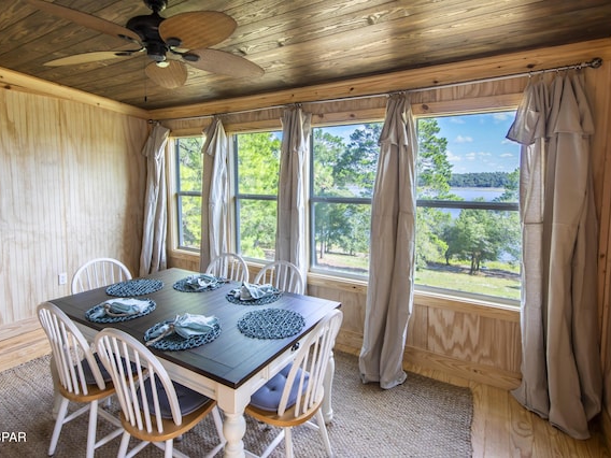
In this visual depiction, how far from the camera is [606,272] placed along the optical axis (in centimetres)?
216

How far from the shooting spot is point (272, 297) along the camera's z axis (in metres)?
2.16

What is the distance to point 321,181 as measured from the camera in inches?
125

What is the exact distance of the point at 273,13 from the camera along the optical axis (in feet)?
5.90

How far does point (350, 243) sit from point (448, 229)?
0.82m

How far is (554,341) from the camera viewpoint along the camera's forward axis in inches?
82.5

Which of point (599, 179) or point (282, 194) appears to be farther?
point (282, 194)

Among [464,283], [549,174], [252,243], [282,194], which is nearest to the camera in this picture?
[549,174]

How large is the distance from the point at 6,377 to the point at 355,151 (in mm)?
3226

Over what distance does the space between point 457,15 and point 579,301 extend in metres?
1.79

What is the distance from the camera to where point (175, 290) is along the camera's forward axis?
89.7 inches

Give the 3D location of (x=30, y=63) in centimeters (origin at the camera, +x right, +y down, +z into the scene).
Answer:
(-219, -131, 263)

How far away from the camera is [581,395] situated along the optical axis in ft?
6.89

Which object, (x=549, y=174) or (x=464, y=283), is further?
(x=464, y=283)

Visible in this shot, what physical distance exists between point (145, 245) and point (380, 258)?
9.22 feet

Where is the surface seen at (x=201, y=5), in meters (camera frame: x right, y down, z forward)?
(-0.54, -1.15, 1.73)

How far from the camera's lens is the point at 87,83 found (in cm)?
310

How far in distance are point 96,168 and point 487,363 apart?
4122mm

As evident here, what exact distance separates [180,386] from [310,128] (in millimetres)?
2280

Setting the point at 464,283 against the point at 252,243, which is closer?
the point at 464,283

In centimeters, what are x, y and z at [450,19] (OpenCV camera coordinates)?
(78, -113, 186)

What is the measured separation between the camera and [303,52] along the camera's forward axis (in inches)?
90.8

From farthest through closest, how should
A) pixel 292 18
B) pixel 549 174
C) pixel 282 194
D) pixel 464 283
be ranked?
pixel 282 194
pixel 464 283
pixel 549 174
pixel 292 18
